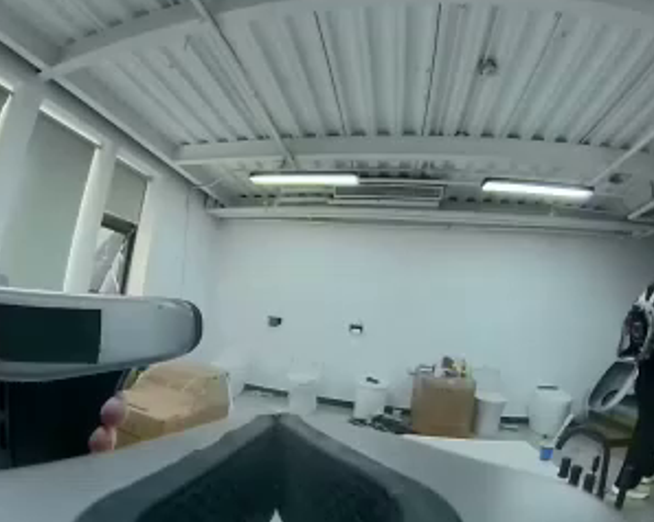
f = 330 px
> How far into the scene is the surface at column 14, row 220, counting from the camera? [meters] No need to be exact.
1.9
> How far into the scene is the surface at column 472, row 312, counting from the camera? [meters] No need to be exact.
4.1
> How far into the scene is the surface at column 301, row 191, counting from the camera? [meters] No need to be exact.
4.3
> How far into the scene is the surface at column 38, row 9, counting from the camera? [meters] No need to be exact.
1.3
> How far into the scene is the surface at column 444, row 305, counting from the camera? [meters] No need to be exact.
4.1
